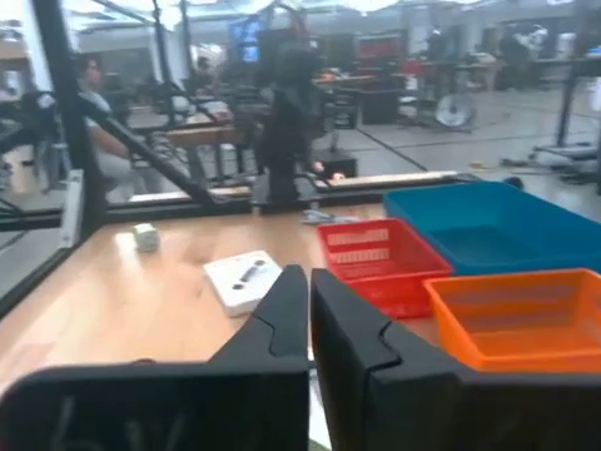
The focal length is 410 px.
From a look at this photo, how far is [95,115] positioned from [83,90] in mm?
46

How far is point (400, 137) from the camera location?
14.844 ft

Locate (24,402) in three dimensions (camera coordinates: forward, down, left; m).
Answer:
(0.032, 0.015, 0.023)

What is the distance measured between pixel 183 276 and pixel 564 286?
42.9 cm

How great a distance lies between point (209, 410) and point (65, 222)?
0.754 m

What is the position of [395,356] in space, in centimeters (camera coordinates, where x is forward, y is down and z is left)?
(6.2, 2.0, -1.4)

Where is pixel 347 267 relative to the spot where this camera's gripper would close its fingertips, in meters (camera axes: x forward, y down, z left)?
(0.423, 0.036, -0.056)

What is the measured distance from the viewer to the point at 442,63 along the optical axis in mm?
4373

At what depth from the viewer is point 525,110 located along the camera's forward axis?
439.8 centimetres

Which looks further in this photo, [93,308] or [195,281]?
[195,281]

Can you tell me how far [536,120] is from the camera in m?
4.362

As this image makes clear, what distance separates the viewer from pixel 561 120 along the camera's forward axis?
166.51 inches

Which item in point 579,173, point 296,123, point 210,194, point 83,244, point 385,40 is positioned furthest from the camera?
point 385,40

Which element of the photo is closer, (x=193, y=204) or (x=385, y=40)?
(x=193, y=204)

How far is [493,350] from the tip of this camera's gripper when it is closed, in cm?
32.5

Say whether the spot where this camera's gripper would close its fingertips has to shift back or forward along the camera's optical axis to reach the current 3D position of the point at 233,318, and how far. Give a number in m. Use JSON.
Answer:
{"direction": "forward", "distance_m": 0.329}

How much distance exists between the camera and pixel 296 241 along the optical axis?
2.091 feet

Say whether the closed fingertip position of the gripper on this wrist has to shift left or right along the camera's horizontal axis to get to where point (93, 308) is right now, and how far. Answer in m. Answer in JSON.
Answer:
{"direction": "left", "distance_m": 0.250}

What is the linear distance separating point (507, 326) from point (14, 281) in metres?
0.613

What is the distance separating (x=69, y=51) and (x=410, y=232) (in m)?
0.617

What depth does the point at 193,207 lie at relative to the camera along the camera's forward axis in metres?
0.764

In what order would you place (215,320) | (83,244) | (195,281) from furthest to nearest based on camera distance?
(83,244) → (195,281) → (215,320)

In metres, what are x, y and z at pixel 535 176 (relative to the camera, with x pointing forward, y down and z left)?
(4.032, -0.477, -2.259)

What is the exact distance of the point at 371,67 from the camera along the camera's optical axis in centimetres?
429.9

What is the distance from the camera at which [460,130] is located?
464.8cm

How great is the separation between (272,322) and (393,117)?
467.3 centimetres

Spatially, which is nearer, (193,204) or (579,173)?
(193,204)
